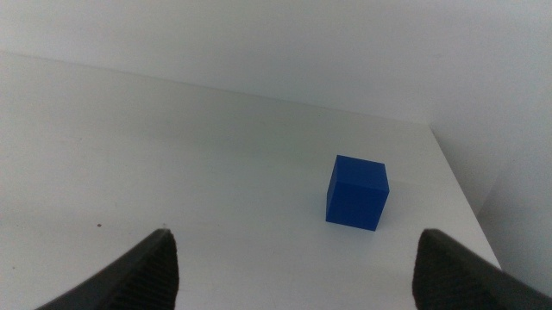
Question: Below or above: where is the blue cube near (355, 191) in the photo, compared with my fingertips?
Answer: above

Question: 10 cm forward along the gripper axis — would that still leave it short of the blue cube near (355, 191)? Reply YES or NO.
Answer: YES

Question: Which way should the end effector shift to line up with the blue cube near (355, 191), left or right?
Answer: right

